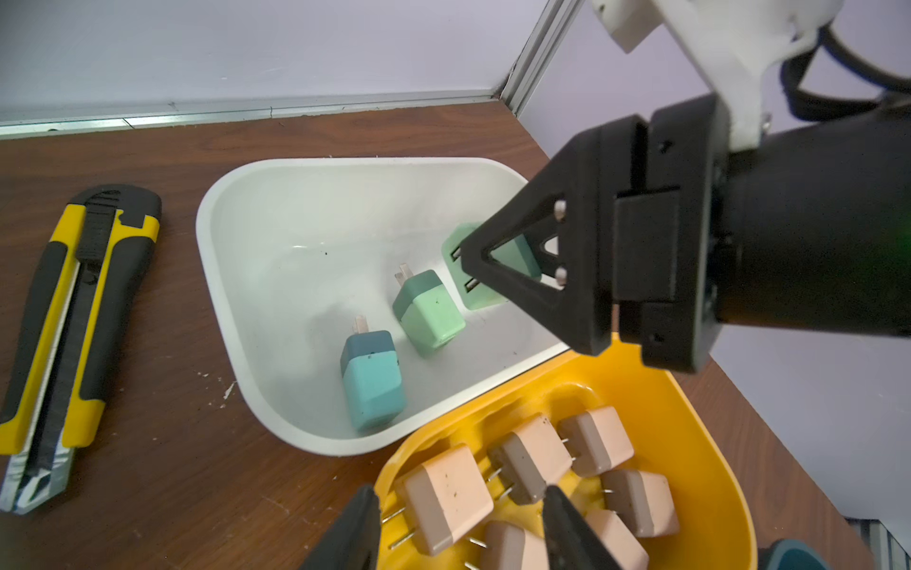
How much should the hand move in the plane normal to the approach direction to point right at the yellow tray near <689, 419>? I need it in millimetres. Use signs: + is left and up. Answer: -174, -87
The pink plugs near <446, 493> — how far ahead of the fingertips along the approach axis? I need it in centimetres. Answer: 5.2
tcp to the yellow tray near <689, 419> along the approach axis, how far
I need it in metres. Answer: 0.116
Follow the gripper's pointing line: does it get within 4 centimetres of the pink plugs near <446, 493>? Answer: No.
